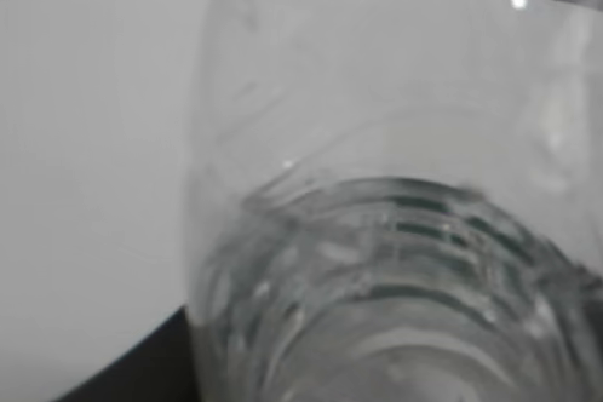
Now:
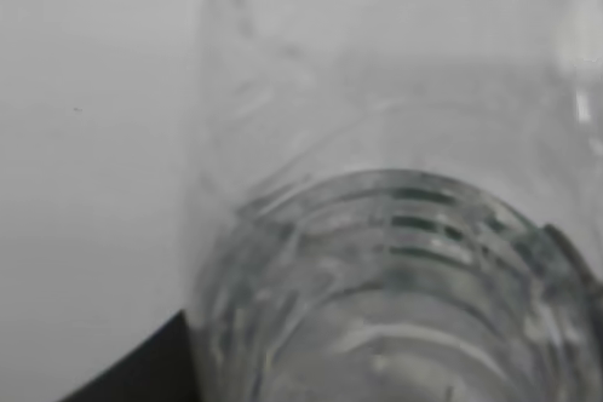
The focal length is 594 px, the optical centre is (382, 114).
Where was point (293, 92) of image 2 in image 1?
[431, 133]
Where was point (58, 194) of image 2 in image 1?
[220, 189]
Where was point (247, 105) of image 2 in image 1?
[387, 138]
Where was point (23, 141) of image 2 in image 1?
[192, 134]
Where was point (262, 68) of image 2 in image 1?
[402, 104]
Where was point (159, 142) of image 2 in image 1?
[308, 158]
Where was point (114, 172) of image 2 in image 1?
[268, 179]
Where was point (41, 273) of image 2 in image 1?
[202, 260]
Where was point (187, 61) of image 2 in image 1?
[335, 86]
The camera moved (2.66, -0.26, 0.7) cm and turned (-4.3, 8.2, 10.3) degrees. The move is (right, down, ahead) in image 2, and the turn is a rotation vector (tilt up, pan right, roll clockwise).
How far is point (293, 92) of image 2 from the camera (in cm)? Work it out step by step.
Match in image 1: (431, 133)
Lens distortion: small
Corrected for the turn = (431, 133) rotated by (4.3, -8.2, -10.3) degrees = (345, 87)
Parallax in x = 345 - 293 = 52 px
Pixels from centre = 345 - 382 = -37 px
Depth = (focal length · move right - pixels from centre · move ahead) / parallax = (594 · 2.66 - (-37) · 0.7) / 52 = (1580.04 - (-25.9)) / 52 = 1605.94 / 52 = 30.9 cm
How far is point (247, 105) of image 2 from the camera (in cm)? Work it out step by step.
Match in image 1: (387, 138)
Lens distortion: small
Corrected for the turn = (387, 138) rotated by (4.3, -8.2, -10.3) degrees = (302, 100)
Parallax in x = 302 - 247 = 55 px
Pixels from centre = 302 - 382 = -80 px
Depth = (focal length · move right - pixels from centre · move ahead) / parallax = (594 · 2.66 - (-80) · 0.7) / 55 = (1580.04 - (-56)) / 55 = 1636.04 / 55 = 29.7 cm
